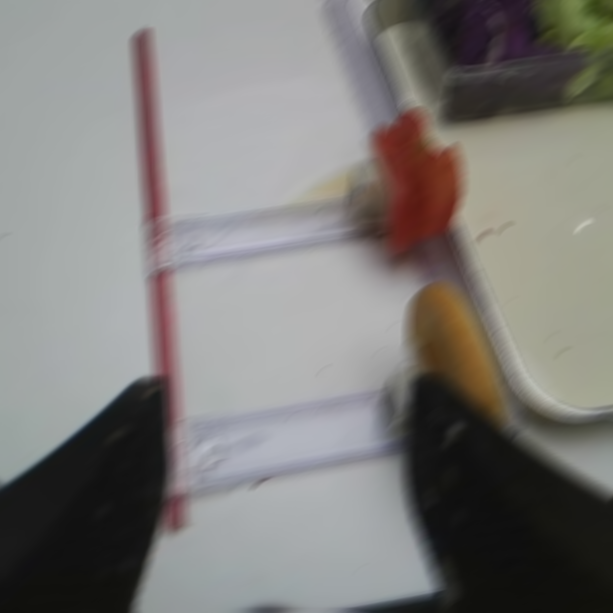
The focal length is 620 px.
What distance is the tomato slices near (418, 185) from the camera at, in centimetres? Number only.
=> 36.6
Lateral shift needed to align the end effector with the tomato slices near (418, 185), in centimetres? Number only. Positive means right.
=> 7.9
